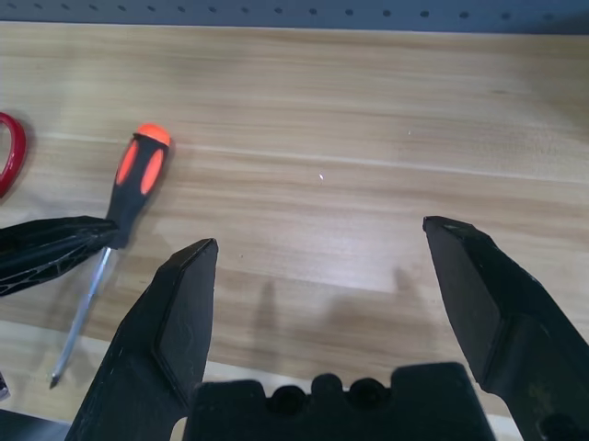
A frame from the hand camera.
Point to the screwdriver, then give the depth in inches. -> x=132, y=195, 9.2 inches
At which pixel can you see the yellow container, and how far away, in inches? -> No yellow container in view, so I can't say.
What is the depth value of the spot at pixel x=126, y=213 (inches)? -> 9.2 inches
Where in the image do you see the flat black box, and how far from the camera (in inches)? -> There isn't a flat black box in this view.
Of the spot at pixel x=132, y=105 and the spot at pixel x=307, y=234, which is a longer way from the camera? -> The spot at pixel x=132, y=105
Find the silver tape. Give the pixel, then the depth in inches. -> I can't find the silver tape in this picture.
